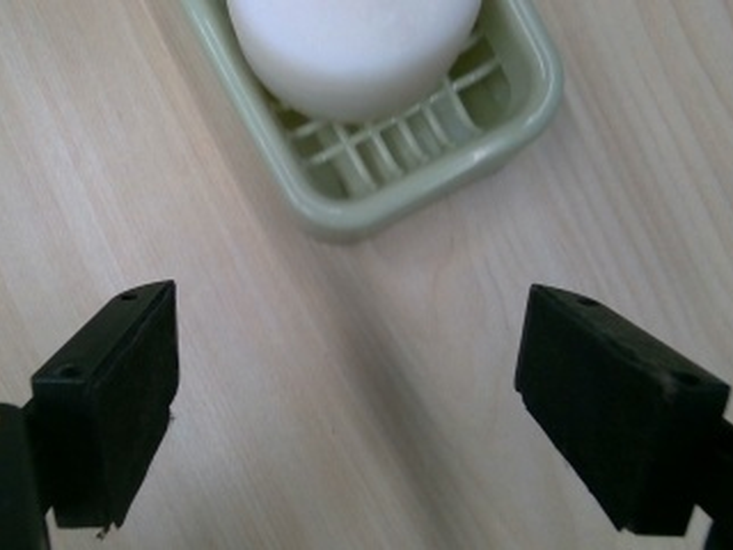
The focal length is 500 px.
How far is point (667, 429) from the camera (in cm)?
6.3
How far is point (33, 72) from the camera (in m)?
0.176
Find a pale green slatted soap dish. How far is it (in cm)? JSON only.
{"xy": [358, 173], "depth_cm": 15.4}
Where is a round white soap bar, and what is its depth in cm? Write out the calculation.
Pixel: (349, 58)
Opposite edges: (248, 60), (452, 60)
Size in pixels = 452 - 248 = 204 px
Physical size ≈ 5.1 cm
Depth = focal length * physical size / size in pixels = 500 * 5.1 / 204 = 12.5 cm
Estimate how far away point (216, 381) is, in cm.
17.2
